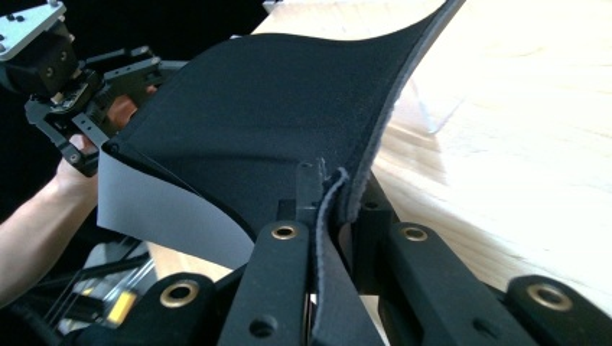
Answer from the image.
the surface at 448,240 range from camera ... 0.194 m
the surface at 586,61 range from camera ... 0.210 m
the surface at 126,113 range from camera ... 0.281 m
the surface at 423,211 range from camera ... 0.212 m
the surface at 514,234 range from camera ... 0.176 m
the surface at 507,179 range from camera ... 0.194 m
